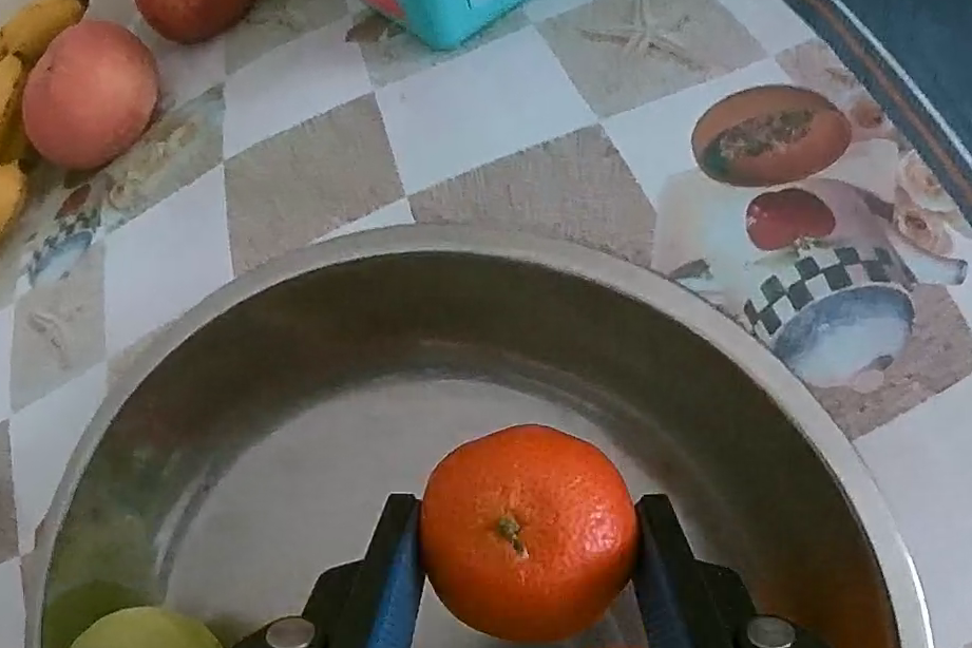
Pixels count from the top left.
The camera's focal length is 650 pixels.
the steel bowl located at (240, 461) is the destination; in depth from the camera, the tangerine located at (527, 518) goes farther
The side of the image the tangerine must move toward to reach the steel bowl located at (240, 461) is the left.
